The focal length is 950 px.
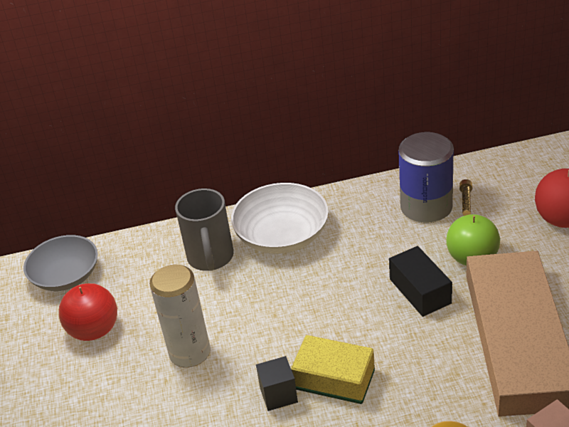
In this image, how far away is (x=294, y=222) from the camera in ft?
4.47

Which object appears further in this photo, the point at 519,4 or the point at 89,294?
the point at 519,4

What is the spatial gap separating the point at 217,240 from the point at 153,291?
7.78 inches

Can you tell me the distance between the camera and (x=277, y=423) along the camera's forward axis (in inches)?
43.47

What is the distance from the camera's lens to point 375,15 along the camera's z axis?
4.996 ft

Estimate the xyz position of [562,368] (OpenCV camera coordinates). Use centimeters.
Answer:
(31.4, 17.5, 107.3)

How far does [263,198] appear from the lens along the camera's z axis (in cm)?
138.0

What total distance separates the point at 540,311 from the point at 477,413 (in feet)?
0.50

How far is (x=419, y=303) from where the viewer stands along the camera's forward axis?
119.8cm

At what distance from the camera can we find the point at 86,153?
5.138ft

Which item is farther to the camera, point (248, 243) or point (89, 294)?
point (248, 243)

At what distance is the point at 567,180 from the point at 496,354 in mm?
295

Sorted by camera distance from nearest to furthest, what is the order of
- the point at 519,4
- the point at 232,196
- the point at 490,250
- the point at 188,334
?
the point at 188,334, the point at 490,250, the point at 519,4, the point at 232,196

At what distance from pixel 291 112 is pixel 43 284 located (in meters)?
0.53

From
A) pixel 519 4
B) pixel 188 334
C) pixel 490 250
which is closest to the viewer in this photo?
pixel 188 334

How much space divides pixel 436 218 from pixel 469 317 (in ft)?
0.60

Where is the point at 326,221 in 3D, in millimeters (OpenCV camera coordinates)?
(57, 11, 1312)

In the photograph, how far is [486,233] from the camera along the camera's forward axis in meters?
1.23

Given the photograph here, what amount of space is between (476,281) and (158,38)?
24.61 inches

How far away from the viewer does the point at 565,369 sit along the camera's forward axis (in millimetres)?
1072

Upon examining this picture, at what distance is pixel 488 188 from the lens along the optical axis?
54.44 inches

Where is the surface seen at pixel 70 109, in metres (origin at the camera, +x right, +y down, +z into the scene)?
(-0.339, -0.165, 1.508)
